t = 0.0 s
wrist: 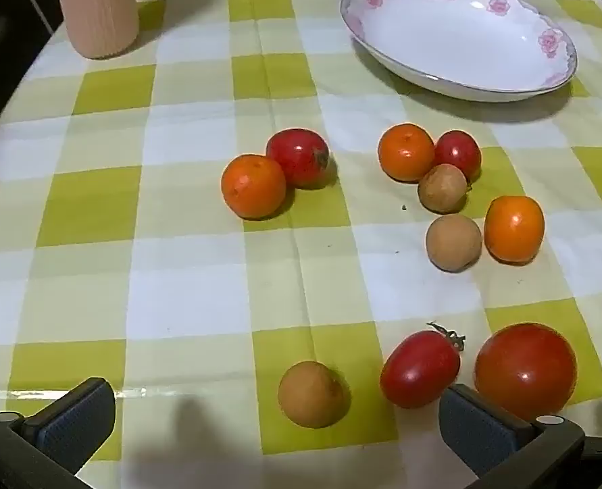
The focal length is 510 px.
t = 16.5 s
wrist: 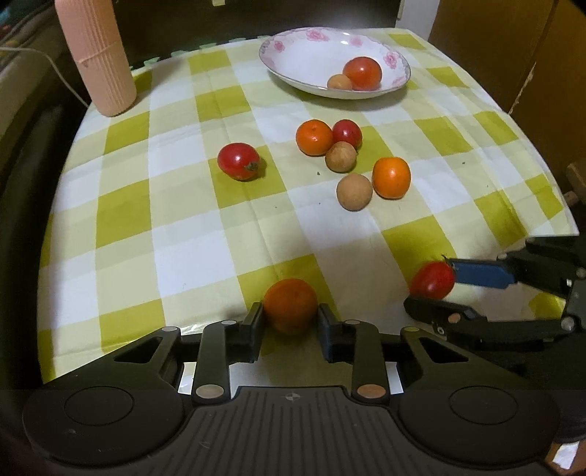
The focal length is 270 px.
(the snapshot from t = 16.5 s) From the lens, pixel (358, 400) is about 5.8 centimeters away.
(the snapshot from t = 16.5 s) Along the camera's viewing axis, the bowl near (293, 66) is 28.0 centimeters out.
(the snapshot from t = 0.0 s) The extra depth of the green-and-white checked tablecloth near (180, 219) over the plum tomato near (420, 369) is 6.7 centimeters.
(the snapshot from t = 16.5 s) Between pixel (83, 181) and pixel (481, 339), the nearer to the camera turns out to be pixel (481, 339).
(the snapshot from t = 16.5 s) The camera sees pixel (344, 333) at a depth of 10.9 centimeters.
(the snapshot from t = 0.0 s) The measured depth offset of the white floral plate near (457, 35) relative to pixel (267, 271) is 13.4 centimeters.
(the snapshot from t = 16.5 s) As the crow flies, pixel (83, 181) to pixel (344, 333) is 27.0 centimeters.
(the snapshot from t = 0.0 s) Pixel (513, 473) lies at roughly 7.2 centimeters from the camera.
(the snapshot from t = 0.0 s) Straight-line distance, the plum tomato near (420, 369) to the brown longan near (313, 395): 4.3 centimeters.
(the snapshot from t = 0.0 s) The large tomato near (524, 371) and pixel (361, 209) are 12.3 centimeters apart.
